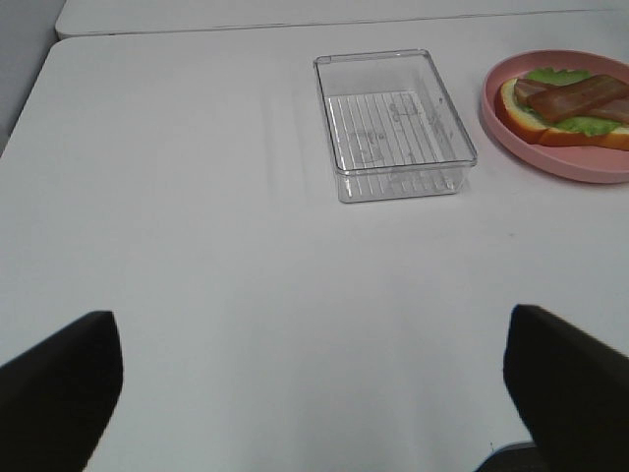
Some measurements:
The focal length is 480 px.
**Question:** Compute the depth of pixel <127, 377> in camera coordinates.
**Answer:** 0.365 m

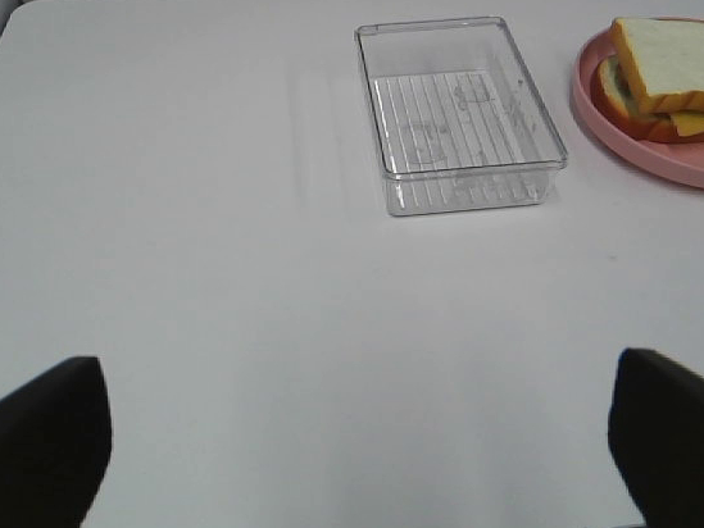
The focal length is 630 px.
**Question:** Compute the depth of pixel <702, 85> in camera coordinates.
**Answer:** 0.492 m

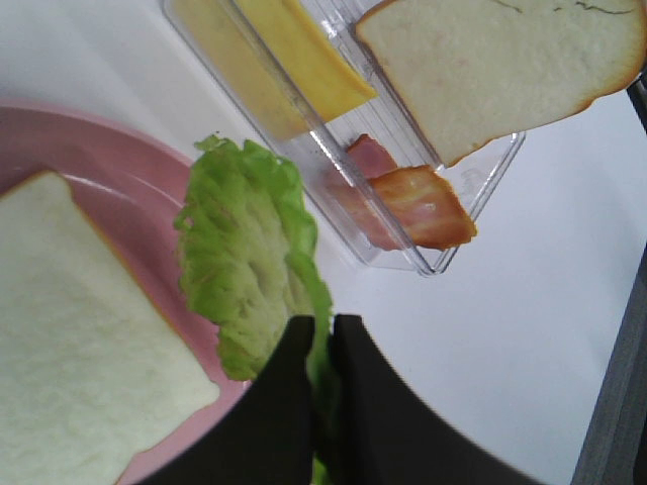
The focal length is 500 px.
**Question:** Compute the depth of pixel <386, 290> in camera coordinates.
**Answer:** 0.296 m

